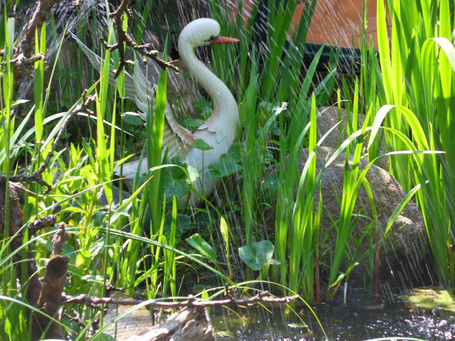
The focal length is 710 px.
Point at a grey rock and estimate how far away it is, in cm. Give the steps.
Location: (385, 198)
Edges: (306, 148), (424, 276)
Apparent size = √((424 - 306)² + (276 - 148)²) = 174 px
Actual size ≈ 40.8 cm
Distance = focal length × actual size / apparent size = 710 × 40.8 / 174 = 166.5 cm
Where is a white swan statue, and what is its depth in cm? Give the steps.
Location: (175, 132)
Edges: (182, 30), (196, 203)
Apparent size = √((196 - 182)² + (203 - 30)²) = 174 px
Actual size ≈ 46.3 cm
Distance = focal length × actual size / apparent size = 710 × 46.3 / 174 = 188.9 cm
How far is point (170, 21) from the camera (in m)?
2.61
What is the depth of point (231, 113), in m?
1.89
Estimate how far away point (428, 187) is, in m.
1.52
